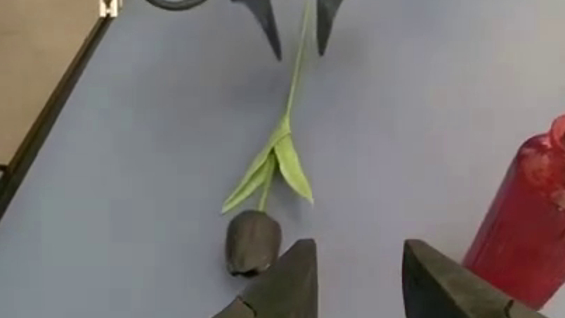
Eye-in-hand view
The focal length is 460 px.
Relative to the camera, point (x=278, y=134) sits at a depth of 36.6 centimetres.
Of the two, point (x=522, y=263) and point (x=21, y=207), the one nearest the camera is point (x=522, y=263).
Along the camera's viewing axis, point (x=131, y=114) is 40.4 centimetres out.
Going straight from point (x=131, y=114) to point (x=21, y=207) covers 11.3 centimetres.
